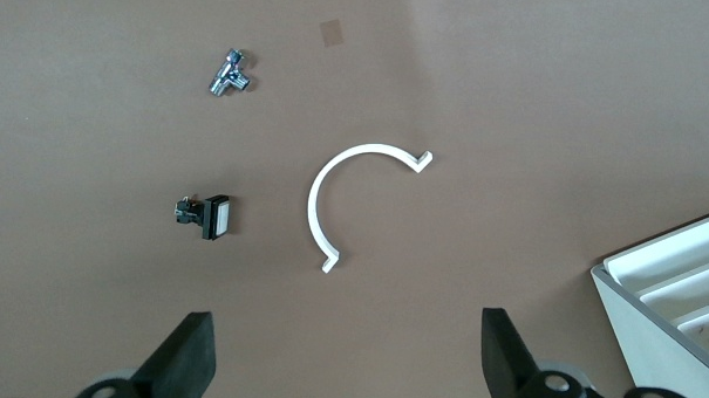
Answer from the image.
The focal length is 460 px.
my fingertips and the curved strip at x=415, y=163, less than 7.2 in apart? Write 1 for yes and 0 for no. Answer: 0
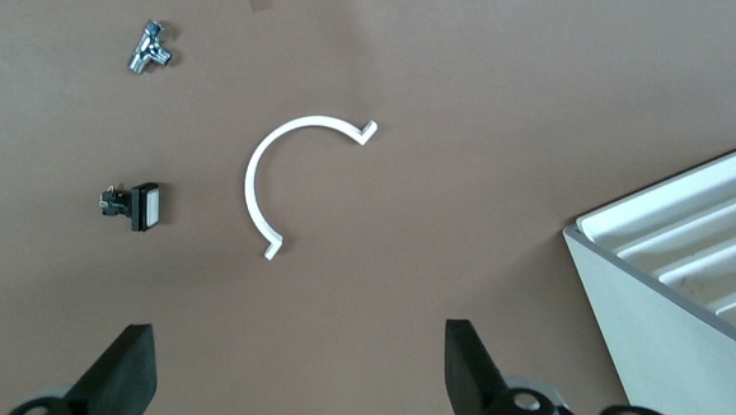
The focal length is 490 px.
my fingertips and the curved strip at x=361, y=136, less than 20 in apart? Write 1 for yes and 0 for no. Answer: 1
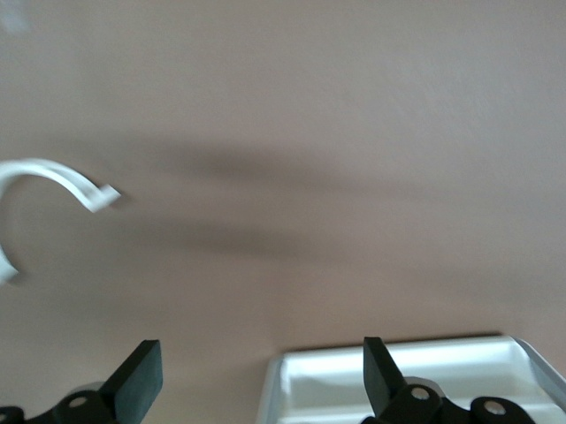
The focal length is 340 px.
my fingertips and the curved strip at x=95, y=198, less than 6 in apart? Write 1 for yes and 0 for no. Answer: 0
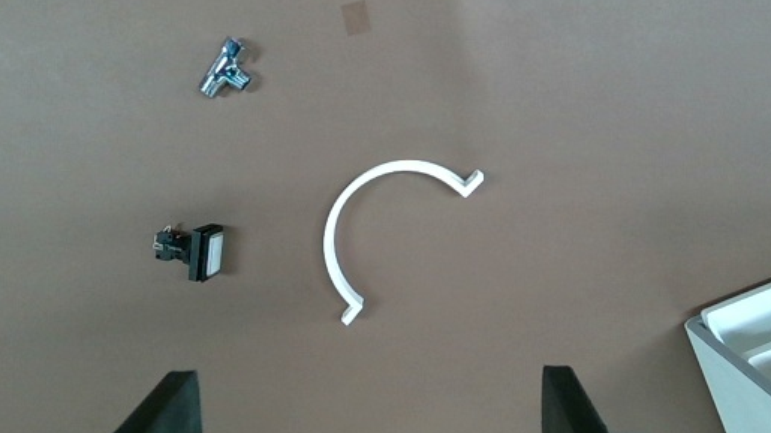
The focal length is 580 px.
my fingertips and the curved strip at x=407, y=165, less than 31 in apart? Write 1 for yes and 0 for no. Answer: 1
